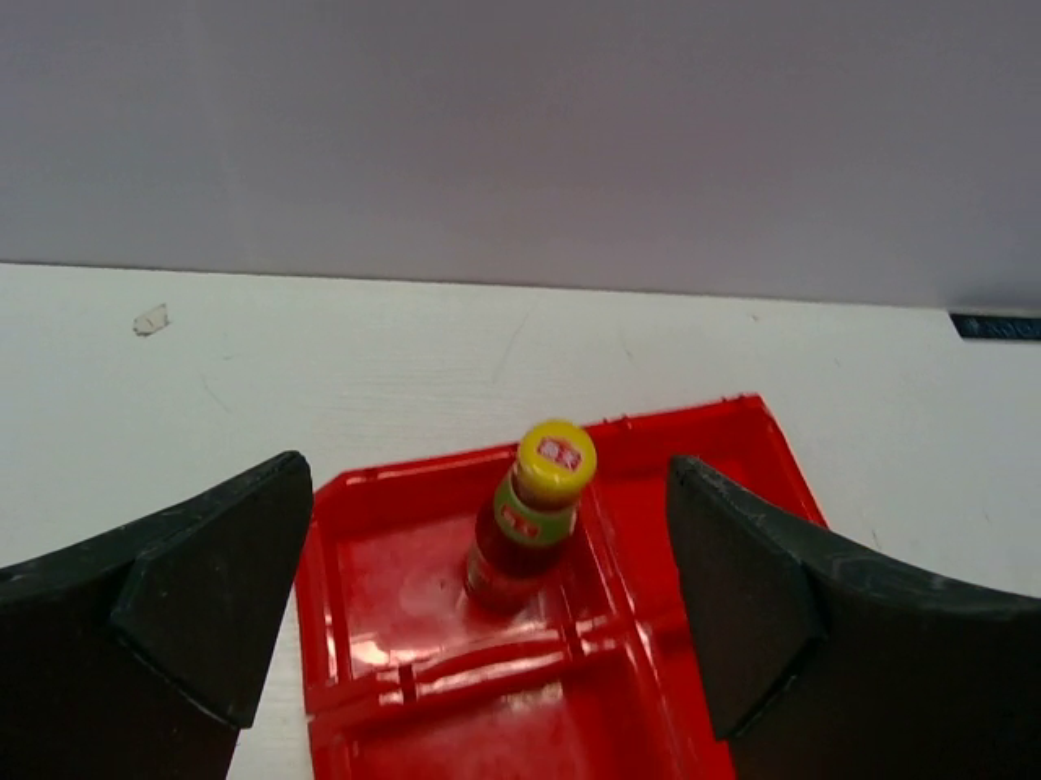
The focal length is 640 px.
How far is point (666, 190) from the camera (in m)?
0.48
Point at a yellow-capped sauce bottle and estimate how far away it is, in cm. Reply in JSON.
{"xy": [526, 527], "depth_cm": 29.7}
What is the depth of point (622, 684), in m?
0.34
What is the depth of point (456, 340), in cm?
51.8
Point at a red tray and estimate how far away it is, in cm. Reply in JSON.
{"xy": [428, 686], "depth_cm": 31.8}
